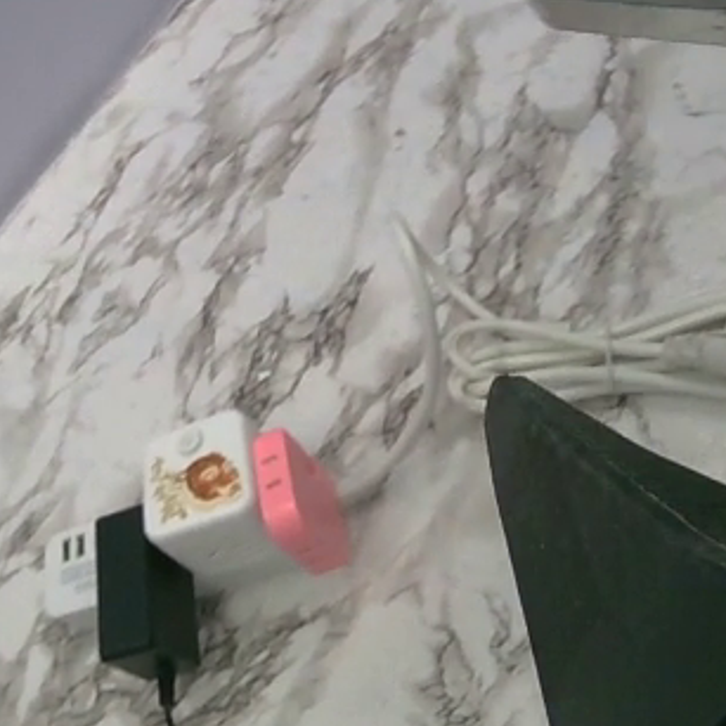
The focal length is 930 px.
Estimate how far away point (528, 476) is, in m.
0.129
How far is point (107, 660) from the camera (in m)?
0.426
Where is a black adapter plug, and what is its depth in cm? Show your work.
Position in the image: (145, 592)
Edges: (140, 506), (151, 676)
Size in the image = sqrt((151 - 140)^2 + (676 - 506)^2) = 170 px
True size ≈ 7.9 cm
Distance from the camera = focal length * true size / size in the image = 930 * 7.9 / 170 = 43.2 cm
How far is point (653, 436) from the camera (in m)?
0.435
